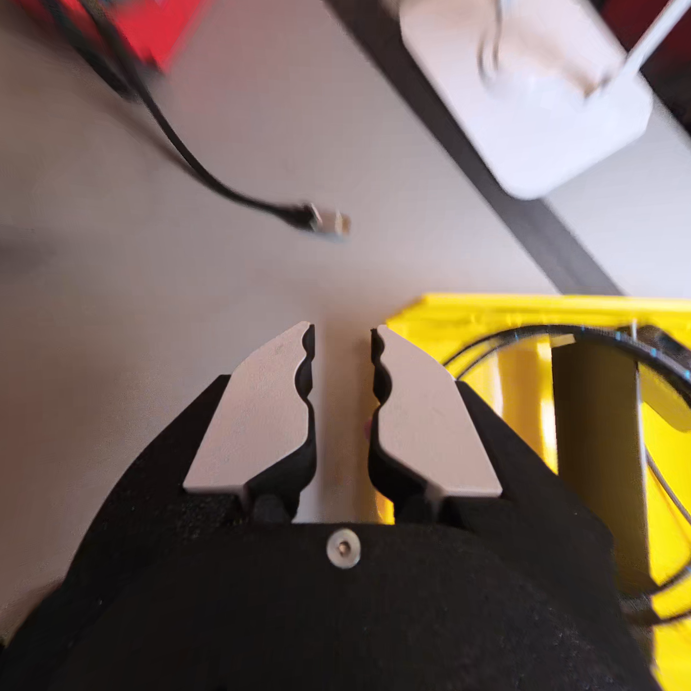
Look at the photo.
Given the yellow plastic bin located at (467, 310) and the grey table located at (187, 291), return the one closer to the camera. The yellow plastic bin
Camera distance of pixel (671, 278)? 270 mm
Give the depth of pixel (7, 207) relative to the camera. 279 mm
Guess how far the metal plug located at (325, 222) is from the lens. 276 mm
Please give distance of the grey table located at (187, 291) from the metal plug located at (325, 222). 146 mm
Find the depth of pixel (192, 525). 56 mm
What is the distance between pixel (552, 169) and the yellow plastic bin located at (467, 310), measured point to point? 216 mm
